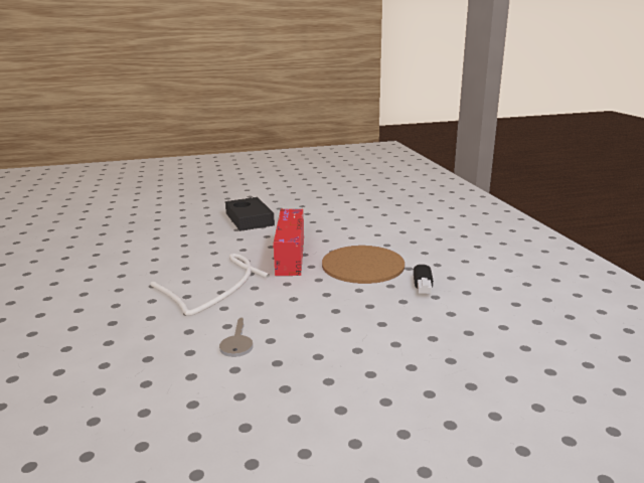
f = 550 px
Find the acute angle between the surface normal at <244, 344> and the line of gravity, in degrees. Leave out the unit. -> 1
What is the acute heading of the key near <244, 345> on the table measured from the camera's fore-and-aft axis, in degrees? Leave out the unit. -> 18
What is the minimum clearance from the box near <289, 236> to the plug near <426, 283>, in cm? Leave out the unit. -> 11.1
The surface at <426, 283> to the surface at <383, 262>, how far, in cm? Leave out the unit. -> 7.4
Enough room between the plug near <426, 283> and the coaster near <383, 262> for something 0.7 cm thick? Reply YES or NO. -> YES
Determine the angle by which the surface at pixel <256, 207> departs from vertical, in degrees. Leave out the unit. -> 90
